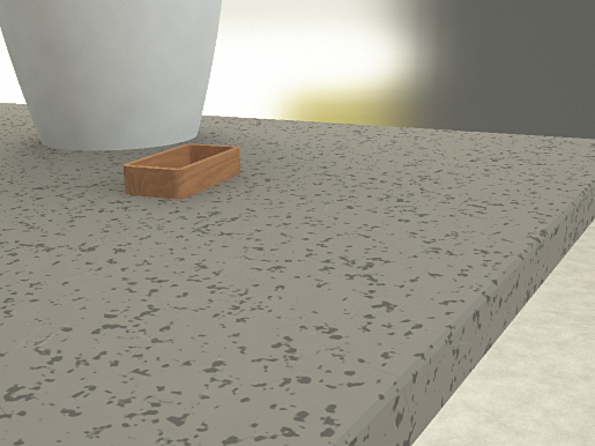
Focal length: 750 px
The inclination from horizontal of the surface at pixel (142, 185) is 90 degrees.
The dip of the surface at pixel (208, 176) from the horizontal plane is 90 degrees.
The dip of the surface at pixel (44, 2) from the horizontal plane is 83 degrees.
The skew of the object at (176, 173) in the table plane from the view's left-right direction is 68 degrees.
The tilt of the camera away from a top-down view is 74 degrees.
